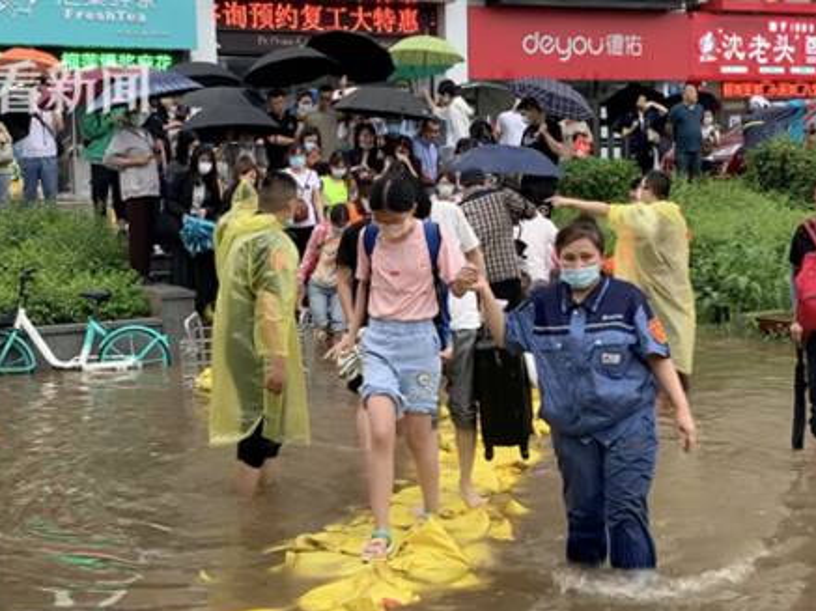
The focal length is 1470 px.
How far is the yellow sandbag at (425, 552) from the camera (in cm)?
627.3
